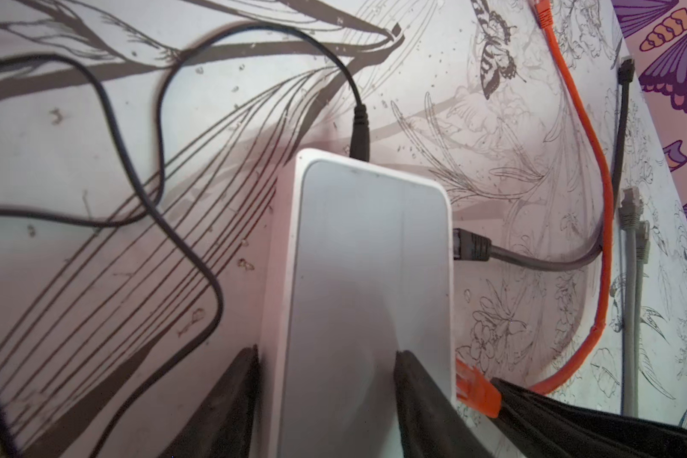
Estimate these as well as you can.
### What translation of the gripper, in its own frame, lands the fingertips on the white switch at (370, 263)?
0.6 inches right / 1.1 inches up / 0.7 inches forward

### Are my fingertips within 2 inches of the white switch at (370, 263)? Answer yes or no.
yes

